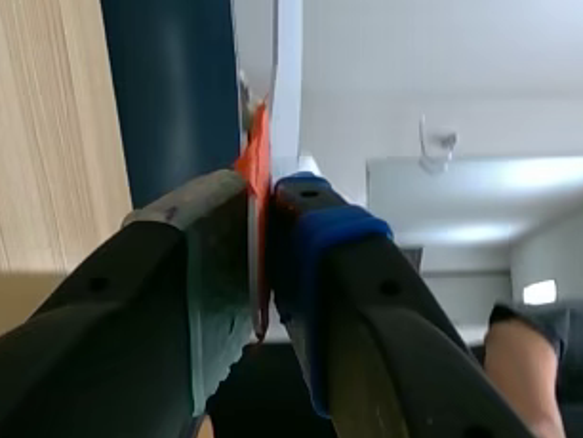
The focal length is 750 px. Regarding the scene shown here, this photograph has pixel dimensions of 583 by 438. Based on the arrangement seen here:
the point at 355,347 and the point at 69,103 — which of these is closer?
the point at 355,347

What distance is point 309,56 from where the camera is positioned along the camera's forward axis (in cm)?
229.6

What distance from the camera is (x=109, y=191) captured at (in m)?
0.533

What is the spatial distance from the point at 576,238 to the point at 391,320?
297.2 centimetres

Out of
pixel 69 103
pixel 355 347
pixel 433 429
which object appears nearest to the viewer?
pixel 433 429

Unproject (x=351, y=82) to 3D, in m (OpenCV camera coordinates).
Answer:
(0.204, -0.463, 2.509)

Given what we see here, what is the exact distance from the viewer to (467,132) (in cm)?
262.0

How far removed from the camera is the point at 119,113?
577 mm

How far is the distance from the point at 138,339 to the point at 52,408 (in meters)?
0.018

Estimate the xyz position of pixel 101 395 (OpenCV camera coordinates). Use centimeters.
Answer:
(-2.0, 1.9, 8.1)

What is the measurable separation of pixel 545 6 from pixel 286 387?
1.337 meters

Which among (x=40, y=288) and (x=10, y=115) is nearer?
(x=40, y=288)

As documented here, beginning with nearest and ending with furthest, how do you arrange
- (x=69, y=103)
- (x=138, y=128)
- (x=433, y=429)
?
1. (x=433, y=429)
2. (x=69, y=103)
3. (x=138, y=128)

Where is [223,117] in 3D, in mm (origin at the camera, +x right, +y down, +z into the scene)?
(-57, -87, 639)

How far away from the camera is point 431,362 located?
0.076 m

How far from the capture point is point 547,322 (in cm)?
110.1

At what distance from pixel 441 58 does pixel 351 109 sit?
18.80 inches

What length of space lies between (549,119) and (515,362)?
174.2cm

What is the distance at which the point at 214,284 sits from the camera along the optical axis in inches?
4.31

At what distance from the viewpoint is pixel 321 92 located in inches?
102.45

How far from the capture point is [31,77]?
0.414m

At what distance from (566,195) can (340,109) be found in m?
0.911
